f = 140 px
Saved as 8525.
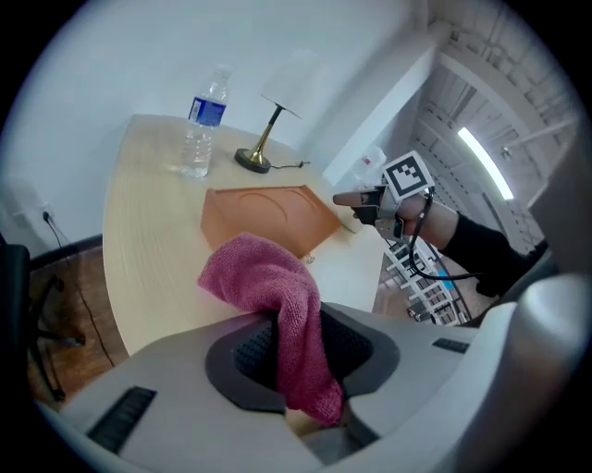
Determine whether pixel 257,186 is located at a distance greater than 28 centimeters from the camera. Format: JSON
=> {"answer": true}
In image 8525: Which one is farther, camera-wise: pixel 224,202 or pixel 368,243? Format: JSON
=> {"answer": "pixel 368,243"}
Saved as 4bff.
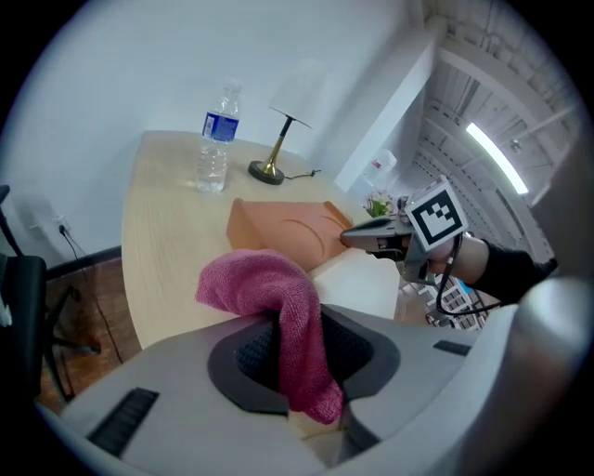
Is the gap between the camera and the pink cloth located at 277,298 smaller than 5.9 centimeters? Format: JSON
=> {"answer": false}
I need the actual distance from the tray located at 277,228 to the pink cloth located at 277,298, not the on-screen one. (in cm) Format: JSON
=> {"answer_cm": 12.6}
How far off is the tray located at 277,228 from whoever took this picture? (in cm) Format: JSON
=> {"answer_cm": 20.1}
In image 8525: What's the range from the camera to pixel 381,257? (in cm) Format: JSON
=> {"answer_cm": 57.6}
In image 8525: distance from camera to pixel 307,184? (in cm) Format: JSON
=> {"answer_cm": 61.7}
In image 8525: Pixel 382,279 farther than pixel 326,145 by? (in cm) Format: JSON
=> {"answer_cm": 109.6}
